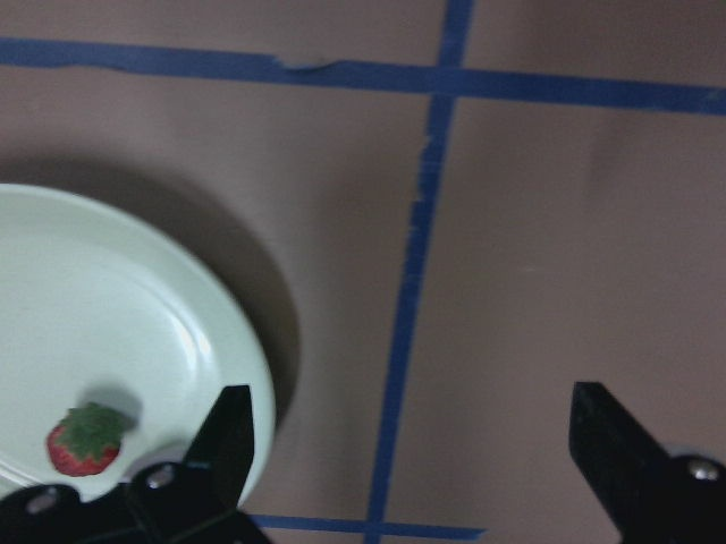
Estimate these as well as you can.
Prompt: Where is the red strawberry left-right relative to the gripper fingers, and how far? Roughly is fine.
Response: About 14 cm left.

Prompt: What distance separates the red strawberry from the camera? Roughly is fine.
Response: Somewhere near 24 cm.

Prompt: Wrist camera view: which way, up or down, to aim the gripper at the red strawberry?
Response: Down, in the camera frame.

